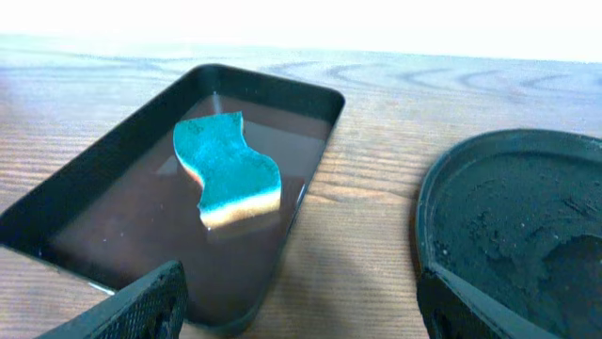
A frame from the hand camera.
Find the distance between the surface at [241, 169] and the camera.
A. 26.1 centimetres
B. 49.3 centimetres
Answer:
A
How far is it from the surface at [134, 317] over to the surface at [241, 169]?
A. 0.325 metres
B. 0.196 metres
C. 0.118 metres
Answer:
B
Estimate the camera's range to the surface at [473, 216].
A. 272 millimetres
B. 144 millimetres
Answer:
A
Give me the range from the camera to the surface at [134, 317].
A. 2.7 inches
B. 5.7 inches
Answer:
A
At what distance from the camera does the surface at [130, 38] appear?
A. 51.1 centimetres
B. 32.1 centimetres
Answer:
A
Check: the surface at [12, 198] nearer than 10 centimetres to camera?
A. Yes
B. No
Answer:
B
